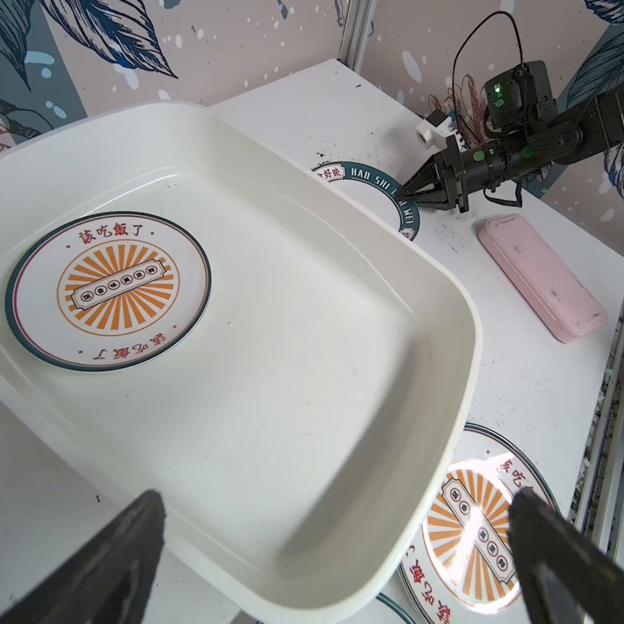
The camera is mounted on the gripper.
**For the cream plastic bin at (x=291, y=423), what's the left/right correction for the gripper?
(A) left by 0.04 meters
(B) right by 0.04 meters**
(A) left by 0.04 meters

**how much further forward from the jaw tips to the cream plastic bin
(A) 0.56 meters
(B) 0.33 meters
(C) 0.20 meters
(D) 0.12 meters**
(C) 0.20 meters

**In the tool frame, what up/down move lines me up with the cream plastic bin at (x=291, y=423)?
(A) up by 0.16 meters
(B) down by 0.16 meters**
(B) down by 0.16 meters

